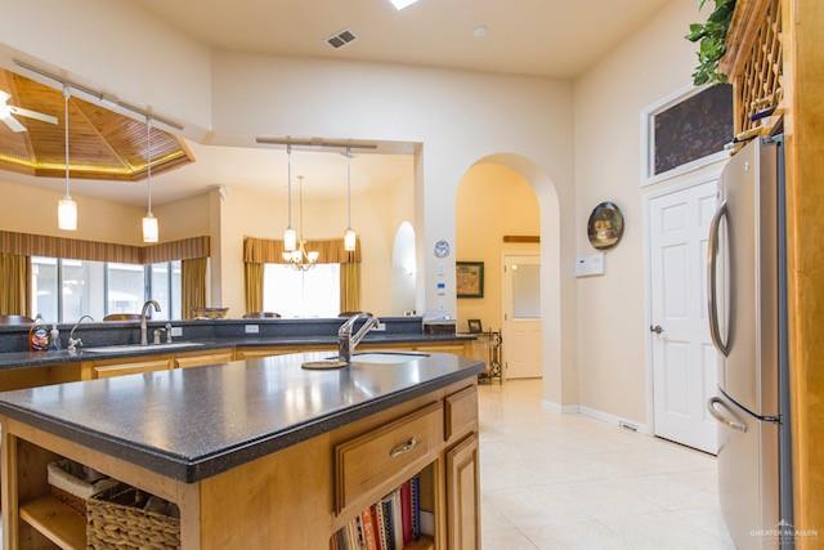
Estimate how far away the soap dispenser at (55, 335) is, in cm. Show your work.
Opposite edges: (55, 324), (55, 350)
Real size: about 18.5 cm
Size in the image = 350 - 324 = 26 px
Focal length: about 450 px
Distance = focal length * real size / size in the image = 450 * 18.5 / 26 = 320.2 cm
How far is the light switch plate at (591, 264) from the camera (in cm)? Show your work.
Opposite edges: (575, 265), (604, 265)
Real size: about 28.4 cm
Size in the image = 604 - 575 = 29 px
Distance = focal length * real size / size in the image = 450 * 28.4 / 29 = 440.7 cm
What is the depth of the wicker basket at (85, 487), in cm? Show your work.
Opposite edges: (46, 467), (118, 482)
Real size: about 18.9 cm
Size in the image = sqrt((118 - 46)^2 + (482 - 467)^2) = 74 px
Distance = focal length * real size / size in the image = 450 * 18.9 / 74 = 114.9 cm
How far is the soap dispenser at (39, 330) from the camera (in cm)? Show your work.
Opposite edges: (39, 313), (39, 351)
Real size: about 25.3 cm
Size in the image = 351 - 313 = 38 px
Distance = focal length * real size / size in the image = 450 * 25.3 / 38 = 299.6 cm
